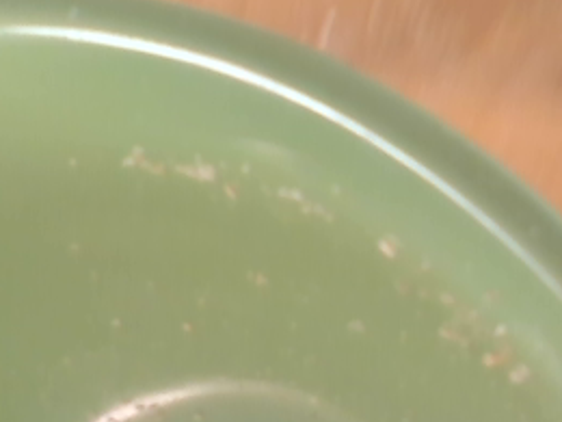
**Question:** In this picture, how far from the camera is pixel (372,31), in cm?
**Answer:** Roughly 33.2cm.

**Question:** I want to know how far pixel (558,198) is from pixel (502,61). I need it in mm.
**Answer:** Estimated: 38mm.

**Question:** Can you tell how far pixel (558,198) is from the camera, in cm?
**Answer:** Depth: 33.2cm.

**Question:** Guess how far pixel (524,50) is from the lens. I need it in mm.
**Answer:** 332mm from the camera.

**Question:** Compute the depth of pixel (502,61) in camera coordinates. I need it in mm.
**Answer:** It's 332mm away.

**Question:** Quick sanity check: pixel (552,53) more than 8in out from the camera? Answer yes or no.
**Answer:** Yes

